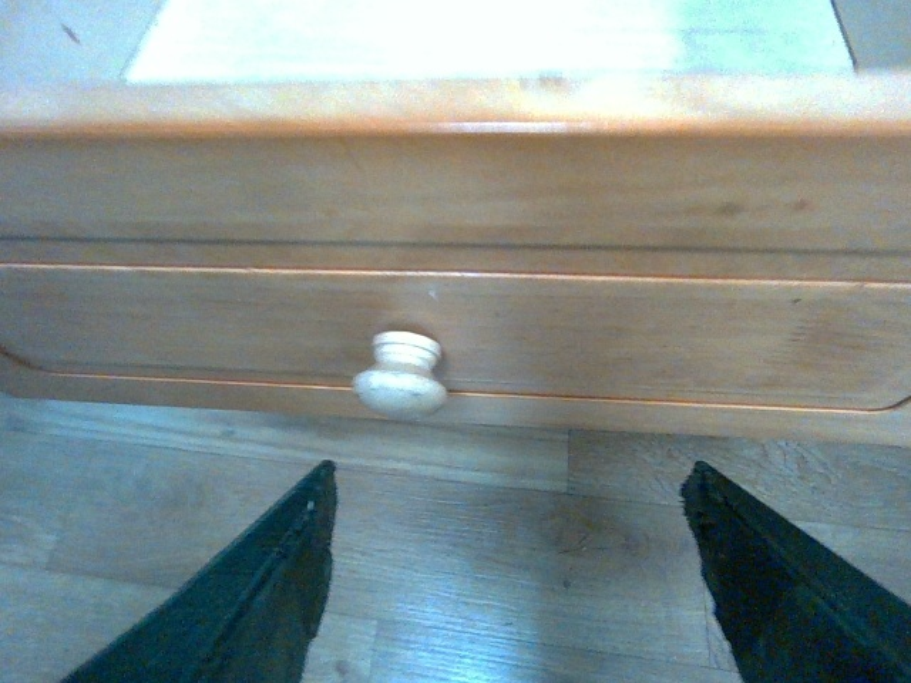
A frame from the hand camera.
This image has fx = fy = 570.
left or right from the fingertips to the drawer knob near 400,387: left
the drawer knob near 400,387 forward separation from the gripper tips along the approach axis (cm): 4.4
